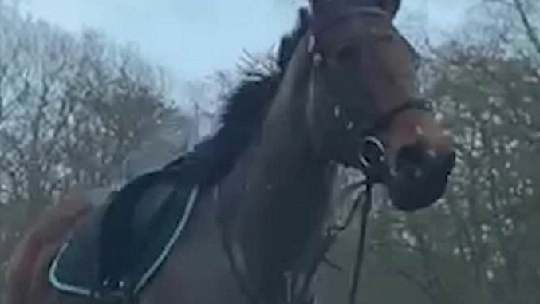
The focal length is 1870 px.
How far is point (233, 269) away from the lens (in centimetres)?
679

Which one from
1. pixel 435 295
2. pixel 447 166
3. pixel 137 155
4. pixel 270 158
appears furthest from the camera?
pixel 435 295

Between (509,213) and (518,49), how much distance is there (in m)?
3.65

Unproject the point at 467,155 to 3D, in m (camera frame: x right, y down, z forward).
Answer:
(4.35, 0.09, 41.33)

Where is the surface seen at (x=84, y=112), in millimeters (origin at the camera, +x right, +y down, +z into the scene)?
(-5537, -1169, 56096)

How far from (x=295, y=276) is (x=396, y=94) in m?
0.97

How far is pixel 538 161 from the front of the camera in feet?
130

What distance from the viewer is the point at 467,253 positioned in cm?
4600

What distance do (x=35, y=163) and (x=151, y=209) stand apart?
4901 centimetres

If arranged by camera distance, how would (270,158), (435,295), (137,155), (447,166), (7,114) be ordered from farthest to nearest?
(7,114) > (435,295) > (137,155) > (270,158) > (447,166)

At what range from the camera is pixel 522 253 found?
42715 millimetres

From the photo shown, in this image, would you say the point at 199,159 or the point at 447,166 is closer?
the point at 447,166

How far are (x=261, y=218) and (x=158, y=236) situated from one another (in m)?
0.59

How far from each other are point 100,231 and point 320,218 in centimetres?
132

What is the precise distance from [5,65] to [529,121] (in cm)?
2480

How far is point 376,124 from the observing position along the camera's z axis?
20.2 ft

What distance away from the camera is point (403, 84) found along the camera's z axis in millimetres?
6172

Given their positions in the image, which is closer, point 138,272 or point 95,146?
point 138,272

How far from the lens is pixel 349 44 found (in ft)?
20.8

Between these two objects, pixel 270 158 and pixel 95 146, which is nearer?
pixel 270 158

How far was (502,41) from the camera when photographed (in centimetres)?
4160

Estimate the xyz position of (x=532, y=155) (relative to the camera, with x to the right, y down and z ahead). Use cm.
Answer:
(555, 7, 3957)

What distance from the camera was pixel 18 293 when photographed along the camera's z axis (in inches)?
361
